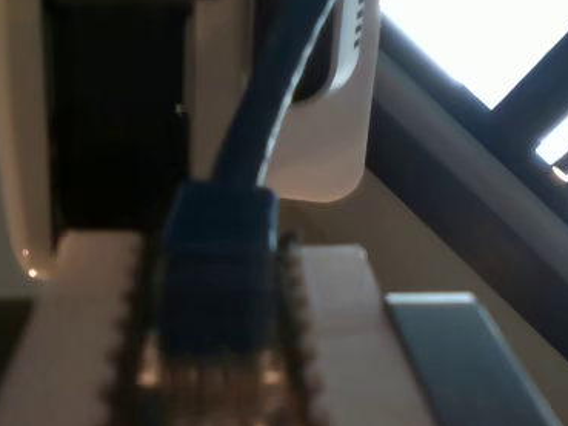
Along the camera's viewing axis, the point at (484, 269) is twelve feet out.
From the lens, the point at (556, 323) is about twelve feet away.
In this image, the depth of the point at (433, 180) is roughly twelve feet.
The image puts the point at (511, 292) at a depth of twelve feet.
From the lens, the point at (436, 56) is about eleven feet away.
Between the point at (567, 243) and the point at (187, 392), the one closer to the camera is the point at (187, 392).
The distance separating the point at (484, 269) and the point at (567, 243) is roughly one foot.
